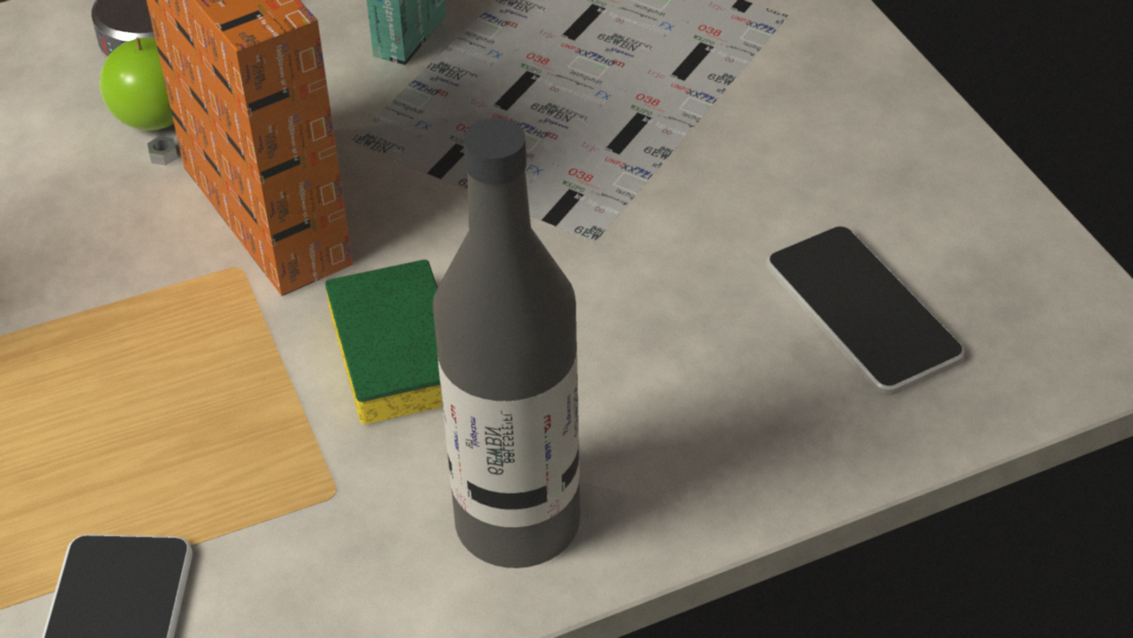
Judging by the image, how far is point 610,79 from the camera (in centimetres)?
139.5

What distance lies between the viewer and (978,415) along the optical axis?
1.160 metres

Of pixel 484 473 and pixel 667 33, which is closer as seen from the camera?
pixel 484 473

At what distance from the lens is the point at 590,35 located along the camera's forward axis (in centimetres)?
143.3

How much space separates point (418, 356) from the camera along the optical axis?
116.5 cm

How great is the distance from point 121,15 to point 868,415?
65.2cm

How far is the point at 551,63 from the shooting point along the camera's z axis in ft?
4.626

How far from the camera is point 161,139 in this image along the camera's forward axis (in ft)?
4.401

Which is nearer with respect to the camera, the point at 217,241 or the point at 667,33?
the point at 217,241

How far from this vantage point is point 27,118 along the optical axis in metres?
1.376

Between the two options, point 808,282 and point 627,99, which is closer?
point 808,282

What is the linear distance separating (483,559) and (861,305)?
314 mm

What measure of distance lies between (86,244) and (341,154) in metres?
0.193

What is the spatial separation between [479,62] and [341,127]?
124 millimetres

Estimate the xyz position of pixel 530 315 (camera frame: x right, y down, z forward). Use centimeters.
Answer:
(-1.9, -0.2, 94.6)

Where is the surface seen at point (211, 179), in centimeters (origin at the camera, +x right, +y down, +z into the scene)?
(-24.6, -9.7, 127.6)

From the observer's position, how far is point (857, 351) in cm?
118.8
